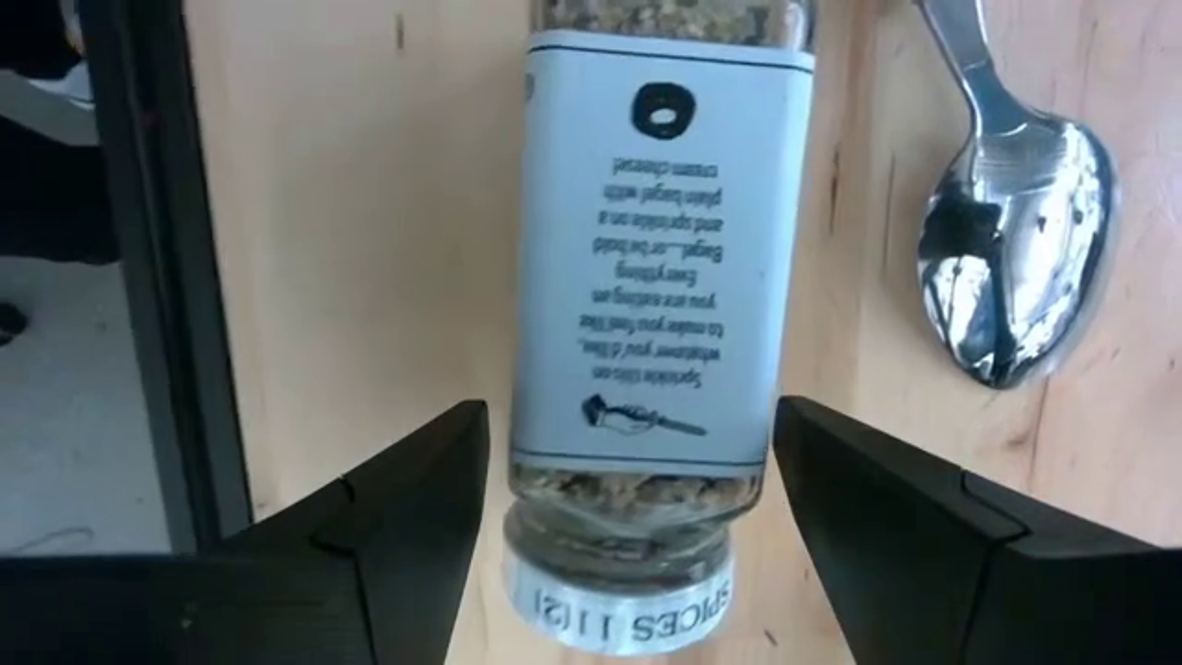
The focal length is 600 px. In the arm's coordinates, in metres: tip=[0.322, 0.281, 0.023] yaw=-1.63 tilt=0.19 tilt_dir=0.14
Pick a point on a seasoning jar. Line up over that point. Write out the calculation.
Seasoning jar: at (671, 80)
Going straight down, the gripper lands at: (646, 428)
Gap right in the picture ~ 0.002 m
Gap up in the picture ~ 0.056 m
Picture right, in the arm's axes = (cos(yaw), sin(yaw)) = (cos(-1.63), sin(-1.63)) = (-0.059, -0.998)
Picture up, in the arm's axes = (-sin(yaw), cos(yaw)) = (0.998, -0.059)
Move = gap right * picture right + gap up * picture up = 0.002 * (-0.059, -0.998) + 0.056 * (0.998, -0.059) = (0.056, -0.005) m
Goal = tip + move = (0.322, 0.281) + (0.056, -0.005) = (0.378, 0.276) m
Distance to move = sqrt(0.056**2 + (-0.005)**2) = 0.056 m
Lined up before moving (within 0.02 m)? 0.056 >= 0.02, so no
